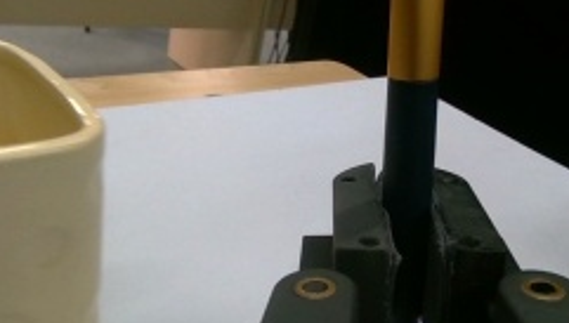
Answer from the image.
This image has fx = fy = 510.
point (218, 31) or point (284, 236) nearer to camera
Point (284, 236).
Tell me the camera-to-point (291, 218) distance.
33.6 cm.
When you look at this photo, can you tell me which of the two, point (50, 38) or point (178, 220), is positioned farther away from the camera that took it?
Point (50, 38).
